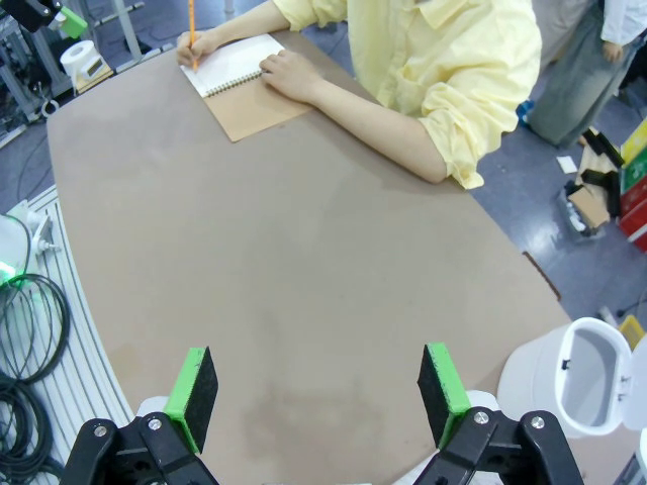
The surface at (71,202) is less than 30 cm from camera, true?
no
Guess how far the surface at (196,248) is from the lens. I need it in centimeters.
The depth is 50.0 cm.
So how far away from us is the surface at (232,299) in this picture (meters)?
About 0.471 m from the camera.
